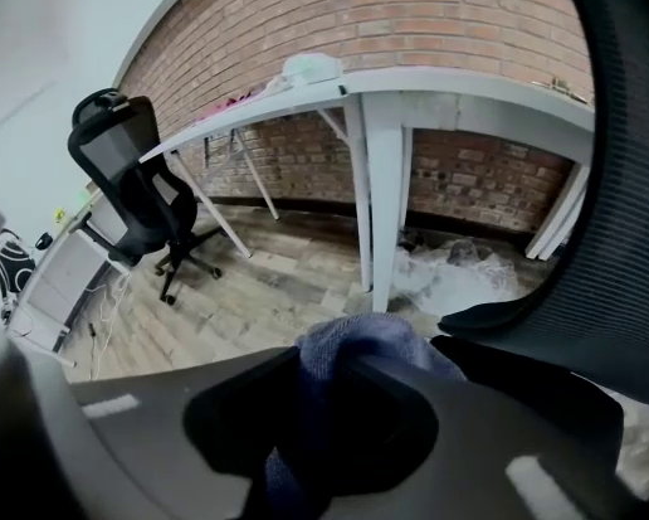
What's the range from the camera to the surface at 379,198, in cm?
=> About 32.5 centimetres.
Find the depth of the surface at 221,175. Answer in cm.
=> Looks like 131.5 centimetres.
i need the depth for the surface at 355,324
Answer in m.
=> It's roughly 0.098 metres from the lens.
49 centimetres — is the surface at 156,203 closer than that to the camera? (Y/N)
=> N
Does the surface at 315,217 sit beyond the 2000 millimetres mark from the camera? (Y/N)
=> N
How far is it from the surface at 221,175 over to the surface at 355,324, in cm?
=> Close to 162.7 centimetres.
